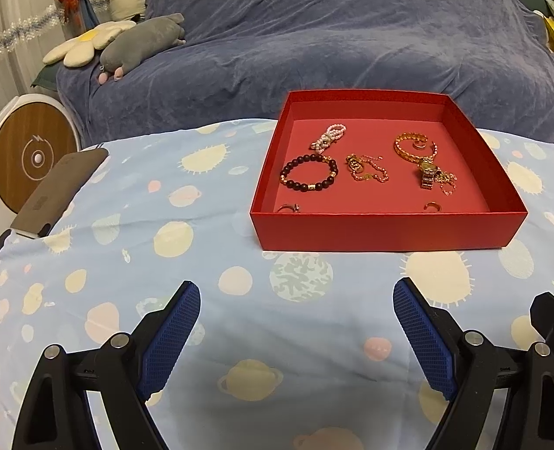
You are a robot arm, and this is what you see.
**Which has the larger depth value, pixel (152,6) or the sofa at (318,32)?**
pixel (152,6)

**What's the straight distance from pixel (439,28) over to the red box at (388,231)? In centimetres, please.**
approximately 108.1cm

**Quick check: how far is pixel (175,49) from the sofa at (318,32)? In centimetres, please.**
approximately 59.5cm

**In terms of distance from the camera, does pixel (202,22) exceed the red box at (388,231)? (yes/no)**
yes

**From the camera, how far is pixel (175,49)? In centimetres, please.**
approximately 90.7cm

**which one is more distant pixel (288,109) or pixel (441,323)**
pixel (288,109)

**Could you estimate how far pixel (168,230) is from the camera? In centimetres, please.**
approximately 27.1cm

